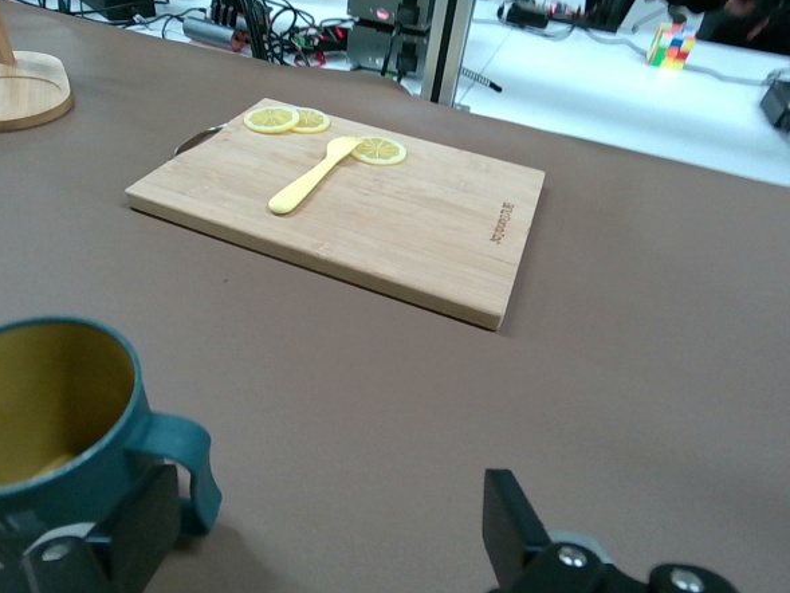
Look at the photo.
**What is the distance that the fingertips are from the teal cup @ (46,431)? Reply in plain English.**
169 mm, roughly.

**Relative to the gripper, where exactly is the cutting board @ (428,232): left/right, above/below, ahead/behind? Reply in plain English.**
63 mm to the right, 94 mm up and 280 mm forward to get there.

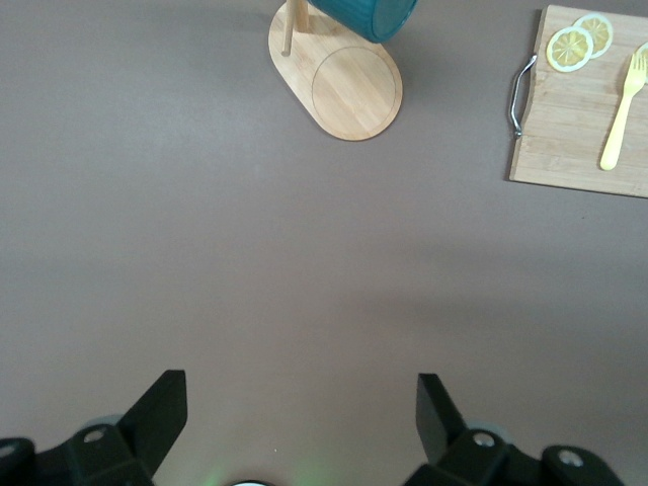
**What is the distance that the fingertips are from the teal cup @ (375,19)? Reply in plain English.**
293 mm, roughly.

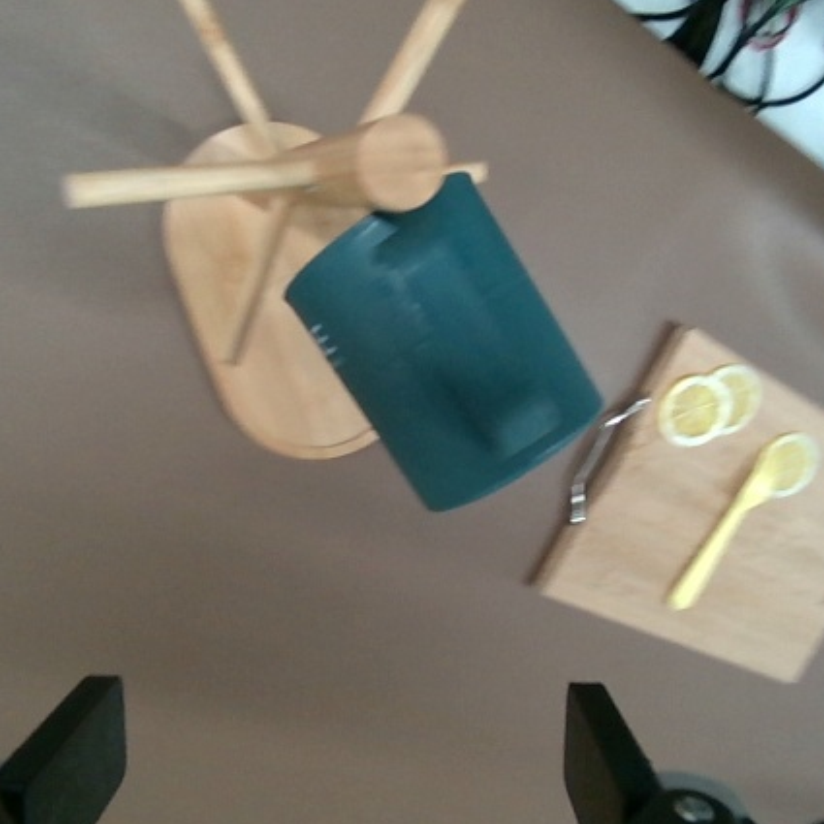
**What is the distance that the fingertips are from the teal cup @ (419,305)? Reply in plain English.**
120 mm, roughly.

